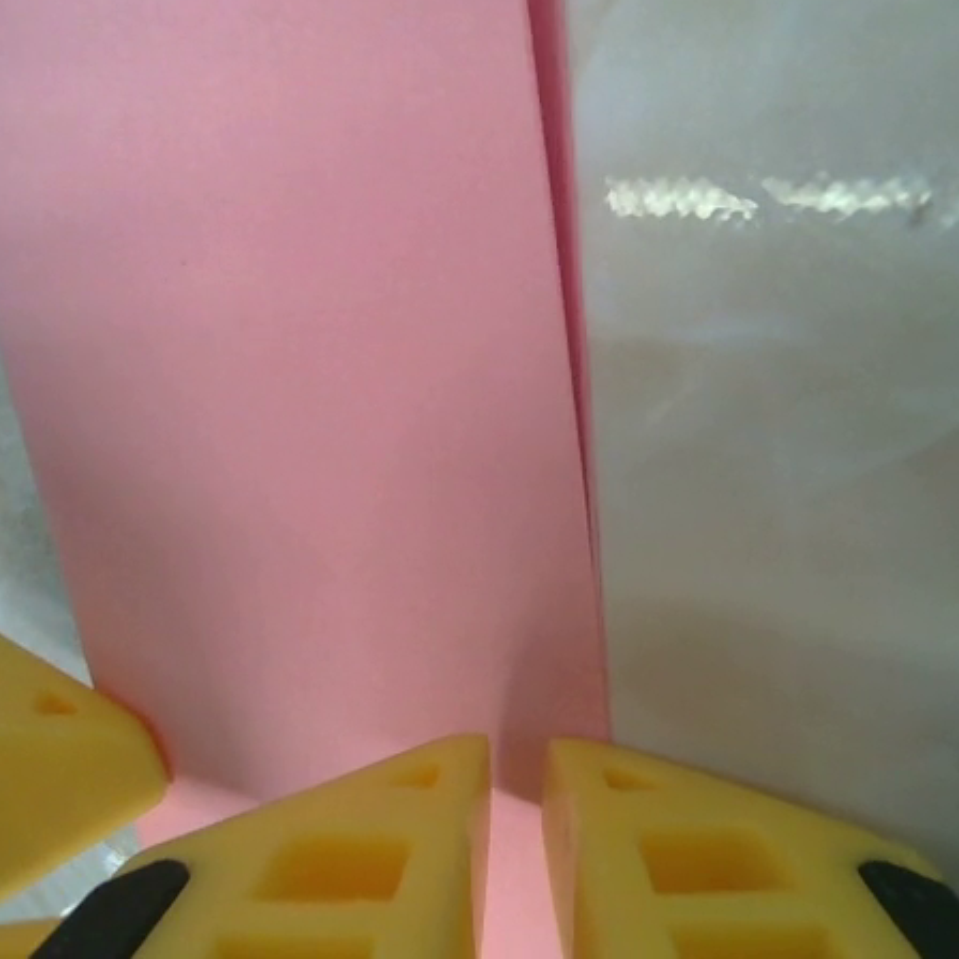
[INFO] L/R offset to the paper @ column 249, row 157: 3 centimetres to the left.
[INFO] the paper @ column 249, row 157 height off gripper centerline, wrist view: 6 centimetres up.
